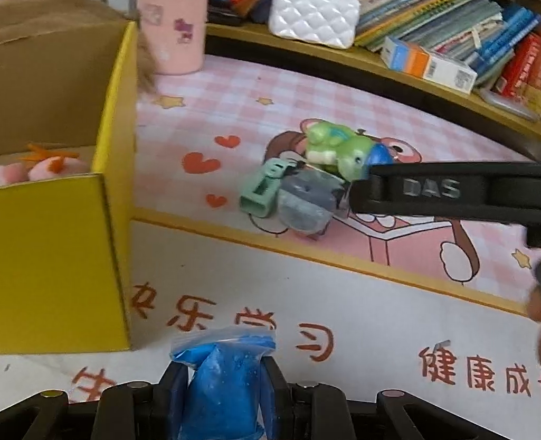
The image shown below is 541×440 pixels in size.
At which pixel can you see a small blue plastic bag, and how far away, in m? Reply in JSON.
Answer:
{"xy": [221, 391], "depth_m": 0.119}

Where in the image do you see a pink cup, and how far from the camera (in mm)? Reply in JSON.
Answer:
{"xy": [174, 13], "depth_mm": 417}

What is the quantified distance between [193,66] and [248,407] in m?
0.453

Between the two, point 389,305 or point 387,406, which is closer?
point 387,406

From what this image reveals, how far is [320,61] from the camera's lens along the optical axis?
21.96 inches

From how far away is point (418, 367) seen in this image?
0.222m

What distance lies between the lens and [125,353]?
0.193 m

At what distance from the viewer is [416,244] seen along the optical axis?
309mm

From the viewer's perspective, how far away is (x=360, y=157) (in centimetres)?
30.4

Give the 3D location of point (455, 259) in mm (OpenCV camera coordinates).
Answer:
(157, 29, 305)

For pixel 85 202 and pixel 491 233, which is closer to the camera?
pixel 85 202

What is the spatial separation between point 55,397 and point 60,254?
2.67 inches

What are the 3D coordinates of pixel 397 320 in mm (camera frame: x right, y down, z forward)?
(85, 64, 246)

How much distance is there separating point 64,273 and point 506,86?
69.0cm

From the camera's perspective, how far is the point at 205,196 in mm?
301

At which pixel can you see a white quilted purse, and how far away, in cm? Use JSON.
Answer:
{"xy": [314, 13], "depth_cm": 50.8}

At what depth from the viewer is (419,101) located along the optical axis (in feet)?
1.861

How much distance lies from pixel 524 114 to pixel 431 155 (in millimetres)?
286

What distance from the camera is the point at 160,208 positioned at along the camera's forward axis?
0.283 meters

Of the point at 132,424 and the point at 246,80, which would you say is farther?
the point at 246,80
